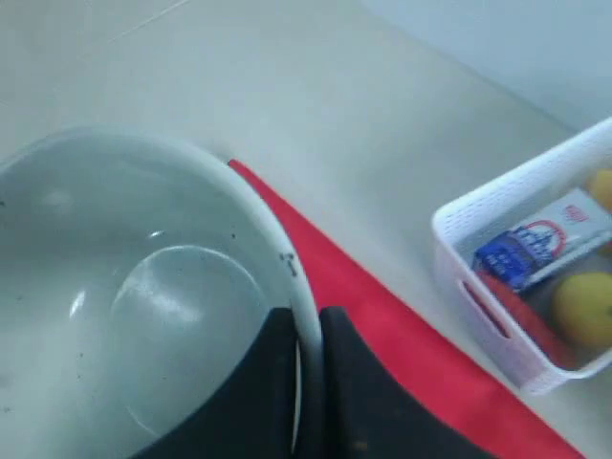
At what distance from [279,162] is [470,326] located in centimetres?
26.3

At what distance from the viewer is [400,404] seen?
75 mm

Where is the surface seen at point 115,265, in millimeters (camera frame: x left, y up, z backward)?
(68, -20, -170)

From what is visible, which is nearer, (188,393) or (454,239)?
(188,393)

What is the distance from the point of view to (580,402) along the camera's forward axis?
14.13 inches

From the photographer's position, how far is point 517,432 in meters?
0.348

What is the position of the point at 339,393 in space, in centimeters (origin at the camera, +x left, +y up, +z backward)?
(-0.6, -3.0, -7.8)

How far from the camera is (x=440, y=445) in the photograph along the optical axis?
0.209 feet

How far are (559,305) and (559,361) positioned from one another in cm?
4.4

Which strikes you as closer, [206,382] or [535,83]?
[206,382]

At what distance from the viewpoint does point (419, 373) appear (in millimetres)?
380

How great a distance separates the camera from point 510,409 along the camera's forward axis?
0.356 m

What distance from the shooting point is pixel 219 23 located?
0.691 meters

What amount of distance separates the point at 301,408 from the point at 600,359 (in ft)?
0.908

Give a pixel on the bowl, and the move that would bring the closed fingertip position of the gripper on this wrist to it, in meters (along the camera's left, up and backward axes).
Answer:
[125,287], offset (0.066, 0.006, -0.052)

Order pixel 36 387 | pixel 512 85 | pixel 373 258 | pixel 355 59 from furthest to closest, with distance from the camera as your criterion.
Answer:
pixel 355 59, pixel 512 85, pixel 373 258, pixel 36 387

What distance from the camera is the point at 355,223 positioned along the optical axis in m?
0.473

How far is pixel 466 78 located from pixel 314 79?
184mm
